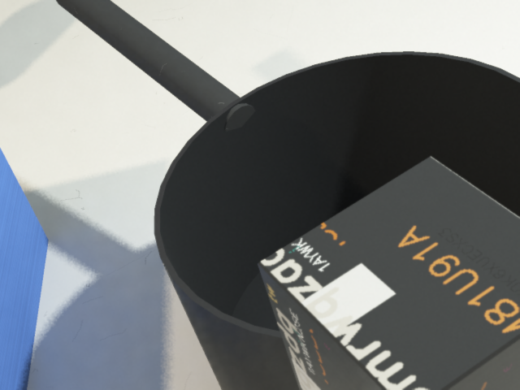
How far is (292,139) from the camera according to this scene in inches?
21.94

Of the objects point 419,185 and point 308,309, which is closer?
point 308,309

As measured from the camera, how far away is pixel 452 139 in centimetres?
54.8

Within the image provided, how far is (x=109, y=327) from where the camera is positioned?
1.922ft

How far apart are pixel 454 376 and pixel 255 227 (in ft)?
1.089

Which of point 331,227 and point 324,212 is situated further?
point 324,212

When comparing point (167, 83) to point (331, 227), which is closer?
point (331, 227)

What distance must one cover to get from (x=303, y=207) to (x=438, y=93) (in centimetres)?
10.9

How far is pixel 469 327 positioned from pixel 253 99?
0.296 m

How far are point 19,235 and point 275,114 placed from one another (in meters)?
0.183

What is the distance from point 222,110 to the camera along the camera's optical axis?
524mm

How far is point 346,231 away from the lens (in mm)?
291

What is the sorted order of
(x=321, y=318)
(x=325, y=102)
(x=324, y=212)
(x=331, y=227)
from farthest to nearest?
(x=324, y=212), (x=325, y=102), (x=331, y=227), (x=321, y=318)

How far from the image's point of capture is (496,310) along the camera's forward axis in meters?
0.256

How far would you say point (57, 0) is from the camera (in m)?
0.621

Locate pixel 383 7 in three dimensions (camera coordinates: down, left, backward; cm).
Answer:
(-14.9, -9.9, -78.0)

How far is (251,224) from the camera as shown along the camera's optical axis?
567 mm

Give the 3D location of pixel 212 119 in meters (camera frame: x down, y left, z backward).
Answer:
(-0.040, 0.025, -0.520)

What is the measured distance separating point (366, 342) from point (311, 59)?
511 mm

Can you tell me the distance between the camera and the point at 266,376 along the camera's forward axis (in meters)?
0.425

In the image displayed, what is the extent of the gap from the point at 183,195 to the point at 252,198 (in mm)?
65

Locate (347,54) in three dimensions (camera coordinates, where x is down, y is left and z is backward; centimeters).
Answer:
(-10.6, -6.6, -74.3)

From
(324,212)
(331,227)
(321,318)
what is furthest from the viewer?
(324,212)
